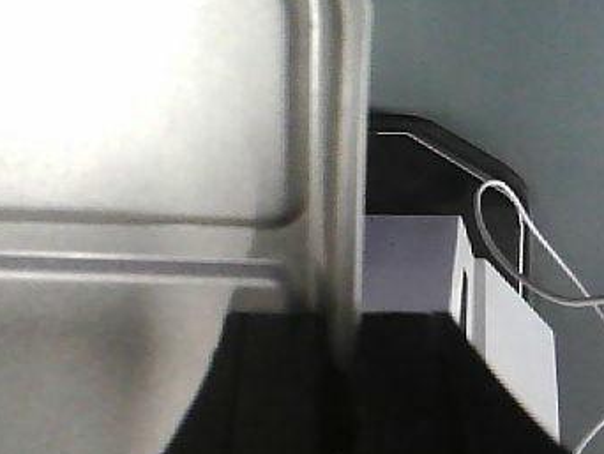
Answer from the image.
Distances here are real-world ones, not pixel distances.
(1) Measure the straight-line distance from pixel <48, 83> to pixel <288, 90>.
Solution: approximately 36mm
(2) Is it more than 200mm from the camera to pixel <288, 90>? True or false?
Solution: false
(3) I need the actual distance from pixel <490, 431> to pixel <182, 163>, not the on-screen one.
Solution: approximately 63mm
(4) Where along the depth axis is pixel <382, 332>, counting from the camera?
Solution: approximately 116mm
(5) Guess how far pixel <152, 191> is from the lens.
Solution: approximately 136mm
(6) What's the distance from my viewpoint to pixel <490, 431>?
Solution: approximately 93mm
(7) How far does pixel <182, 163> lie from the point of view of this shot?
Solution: approximately 133mm
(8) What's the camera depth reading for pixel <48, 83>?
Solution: approximately 131mm
